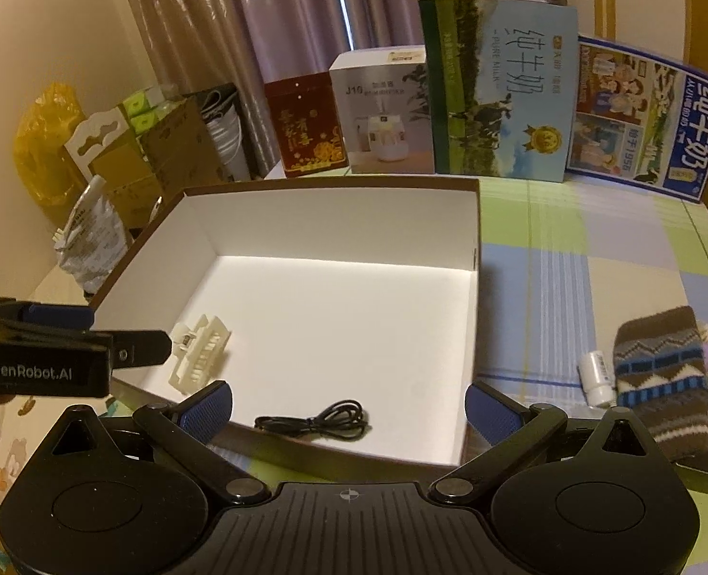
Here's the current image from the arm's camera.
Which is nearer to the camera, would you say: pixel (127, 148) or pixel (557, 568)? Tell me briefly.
The closer one is pixel (557, 568).
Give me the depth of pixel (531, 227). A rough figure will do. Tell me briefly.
Roughly 41 cm.
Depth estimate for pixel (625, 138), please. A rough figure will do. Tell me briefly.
The depth is 39 cm.
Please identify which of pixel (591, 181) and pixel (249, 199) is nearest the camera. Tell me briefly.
Pixel (249, 199).
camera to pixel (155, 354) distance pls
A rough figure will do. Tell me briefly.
Depth: 17 cm.
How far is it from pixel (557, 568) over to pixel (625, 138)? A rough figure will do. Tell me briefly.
Somewhere around 59 cm.
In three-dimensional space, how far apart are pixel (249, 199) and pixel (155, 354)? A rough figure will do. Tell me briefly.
Looks like 25 cm.
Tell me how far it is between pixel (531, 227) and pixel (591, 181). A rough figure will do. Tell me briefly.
Close to 18 cm.
